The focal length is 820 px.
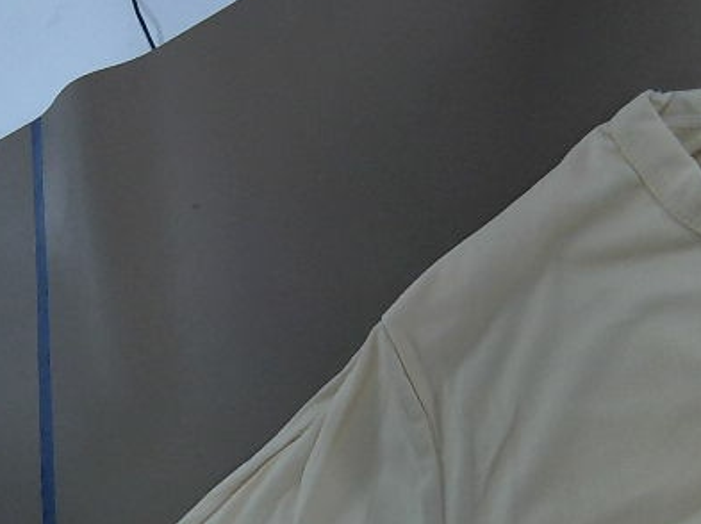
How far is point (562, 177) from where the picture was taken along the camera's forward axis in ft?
1.157

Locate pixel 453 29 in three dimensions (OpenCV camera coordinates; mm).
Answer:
(48, -110, 399)

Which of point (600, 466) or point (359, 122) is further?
point (359, 122)

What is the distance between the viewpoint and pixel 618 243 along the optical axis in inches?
13.20

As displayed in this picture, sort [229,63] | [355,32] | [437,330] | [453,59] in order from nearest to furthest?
[437,330], [453,59], [355,32], [229,63]

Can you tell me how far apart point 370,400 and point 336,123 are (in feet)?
0.464

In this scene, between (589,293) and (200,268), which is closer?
(589,293)

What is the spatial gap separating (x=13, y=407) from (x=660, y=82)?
0.381 metres

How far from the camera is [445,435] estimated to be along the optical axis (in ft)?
1.134

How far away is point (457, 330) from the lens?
14.00 inches

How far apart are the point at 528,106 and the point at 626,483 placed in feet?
0.532

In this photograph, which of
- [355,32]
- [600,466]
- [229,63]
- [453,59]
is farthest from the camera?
[229,63]

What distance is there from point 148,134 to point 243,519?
0.232m

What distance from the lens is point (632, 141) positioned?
0.340 m

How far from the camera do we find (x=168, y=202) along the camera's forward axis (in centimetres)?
45.8

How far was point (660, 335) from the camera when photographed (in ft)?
1.043

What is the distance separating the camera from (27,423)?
18.19 inches

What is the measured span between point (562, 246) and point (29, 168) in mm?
352

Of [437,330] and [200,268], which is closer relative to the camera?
[437,330]

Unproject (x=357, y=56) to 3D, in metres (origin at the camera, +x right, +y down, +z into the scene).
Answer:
(0.003, -0.104, 0.423)

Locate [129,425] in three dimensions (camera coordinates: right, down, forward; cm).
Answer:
(-11.7, 8.7, 42.6)

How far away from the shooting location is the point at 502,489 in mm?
328

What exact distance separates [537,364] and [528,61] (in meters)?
0.135
